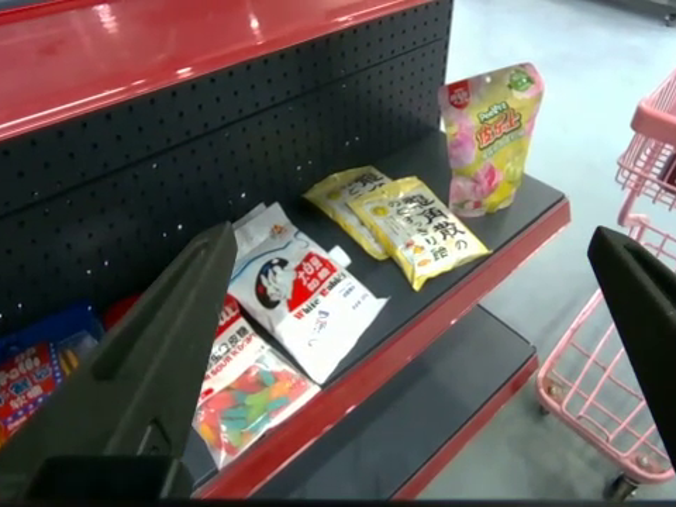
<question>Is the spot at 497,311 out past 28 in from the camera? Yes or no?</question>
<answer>yes</answer>
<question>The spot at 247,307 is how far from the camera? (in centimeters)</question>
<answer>55.4</answer>
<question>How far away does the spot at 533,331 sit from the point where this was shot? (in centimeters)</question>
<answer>113.3</answer>
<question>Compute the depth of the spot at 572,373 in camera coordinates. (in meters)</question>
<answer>1.021</answer>
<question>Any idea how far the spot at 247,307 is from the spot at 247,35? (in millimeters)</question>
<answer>377</answer>
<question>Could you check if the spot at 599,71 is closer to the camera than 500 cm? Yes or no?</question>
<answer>yes</answer>
